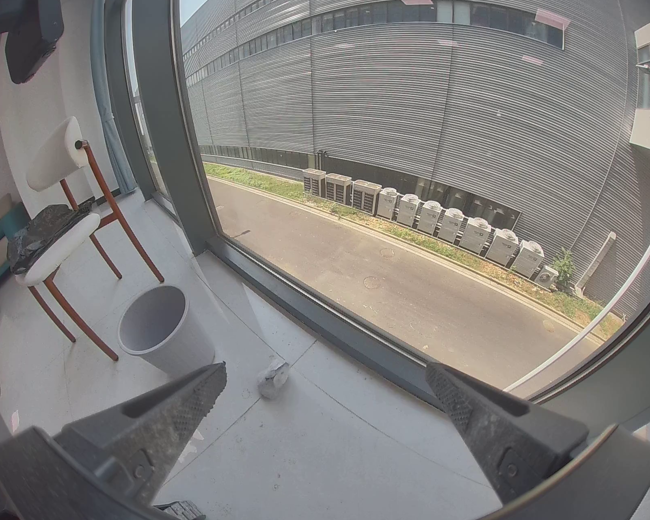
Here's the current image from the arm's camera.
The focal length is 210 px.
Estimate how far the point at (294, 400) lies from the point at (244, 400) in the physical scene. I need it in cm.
19.8
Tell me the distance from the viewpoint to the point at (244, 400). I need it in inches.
27.2
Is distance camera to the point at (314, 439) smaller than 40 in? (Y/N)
Y
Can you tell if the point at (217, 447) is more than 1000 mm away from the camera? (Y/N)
N
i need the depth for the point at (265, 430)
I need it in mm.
610
